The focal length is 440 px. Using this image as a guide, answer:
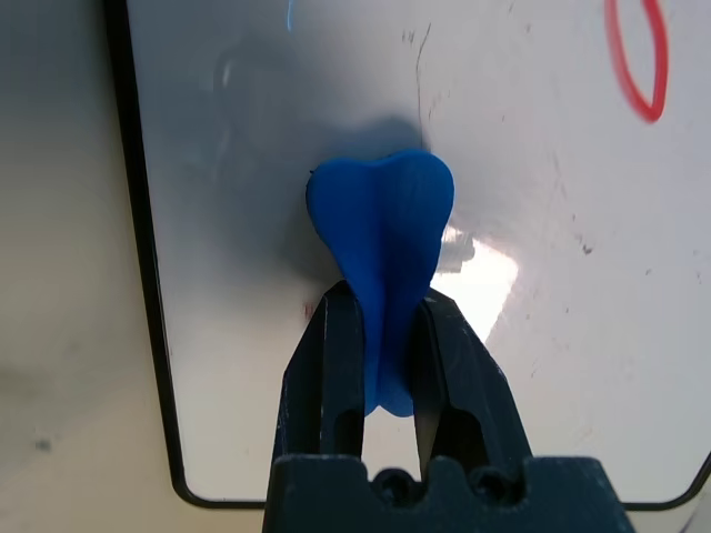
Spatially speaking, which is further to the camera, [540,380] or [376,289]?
[540,380]

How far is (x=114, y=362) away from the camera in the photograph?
135 millimetres

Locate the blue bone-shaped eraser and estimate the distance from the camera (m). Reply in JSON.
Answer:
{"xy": [380, 228], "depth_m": 0.103}

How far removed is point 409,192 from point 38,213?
0.316 feet

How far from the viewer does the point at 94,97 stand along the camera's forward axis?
10.7cm

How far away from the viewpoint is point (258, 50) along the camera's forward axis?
0.11 metres

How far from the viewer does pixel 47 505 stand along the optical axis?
0.507 ft

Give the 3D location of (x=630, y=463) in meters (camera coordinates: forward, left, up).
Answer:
(0.172, -0.111, -0.078)

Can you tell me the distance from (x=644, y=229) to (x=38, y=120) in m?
0.17

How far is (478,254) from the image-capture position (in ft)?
0.43

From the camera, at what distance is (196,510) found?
0.17 meters

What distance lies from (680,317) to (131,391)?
182 millimetres

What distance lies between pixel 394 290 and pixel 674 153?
3.52 inches

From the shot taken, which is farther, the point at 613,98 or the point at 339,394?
the point at 613,98

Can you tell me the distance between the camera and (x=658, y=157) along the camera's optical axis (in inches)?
4.78

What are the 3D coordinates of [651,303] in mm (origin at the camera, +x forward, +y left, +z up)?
(140, -98, -12)

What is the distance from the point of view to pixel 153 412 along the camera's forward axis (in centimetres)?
14.6

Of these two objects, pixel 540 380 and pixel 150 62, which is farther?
pixel 540 380
